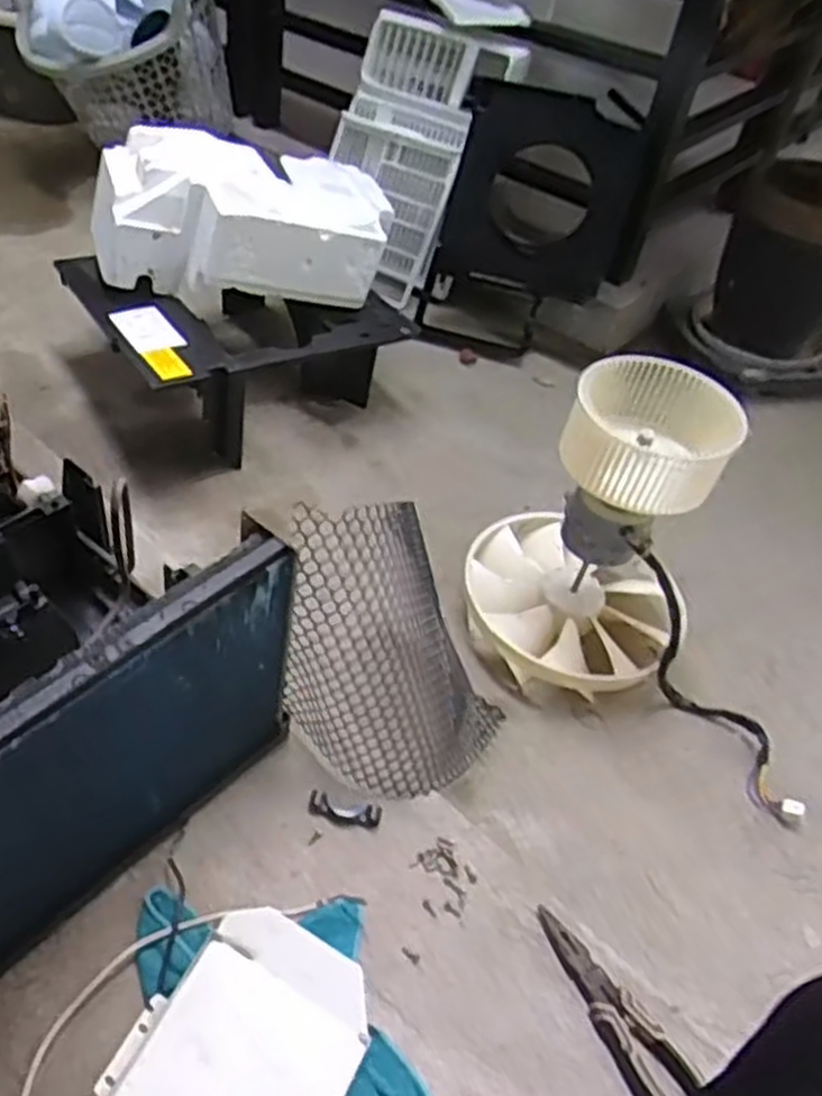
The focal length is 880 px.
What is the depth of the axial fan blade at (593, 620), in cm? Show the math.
Opposite edges: (465, 606), (668, 606)
Real span ~ 26.0 cm
Apparent span = 668 - 465 = 203 px
Distance = focal length * real span / apparent span = 880 * 26.0 / 203 = 112.7 cm
